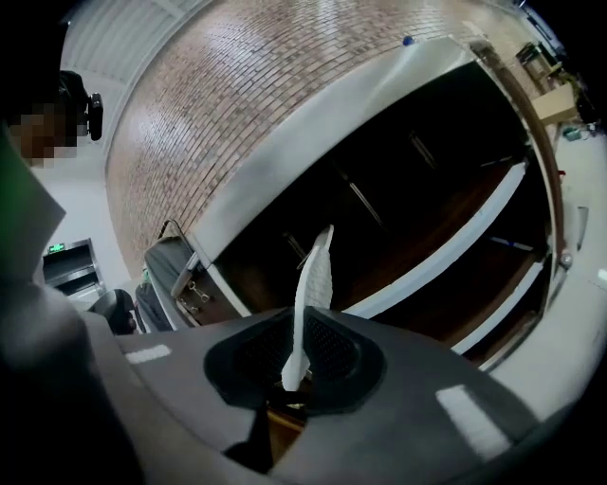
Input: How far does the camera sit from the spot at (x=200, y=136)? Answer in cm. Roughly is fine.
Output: 73 centimeters
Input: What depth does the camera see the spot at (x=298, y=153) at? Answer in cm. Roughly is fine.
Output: 18 centimeters
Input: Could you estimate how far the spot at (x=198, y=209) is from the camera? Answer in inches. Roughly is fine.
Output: 33 inches
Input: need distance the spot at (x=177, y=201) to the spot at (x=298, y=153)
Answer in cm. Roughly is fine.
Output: 120 centimeters
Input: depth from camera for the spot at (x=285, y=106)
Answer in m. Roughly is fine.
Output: 0.59 meters
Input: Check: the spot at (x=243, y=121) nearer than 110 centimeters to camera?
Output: yes
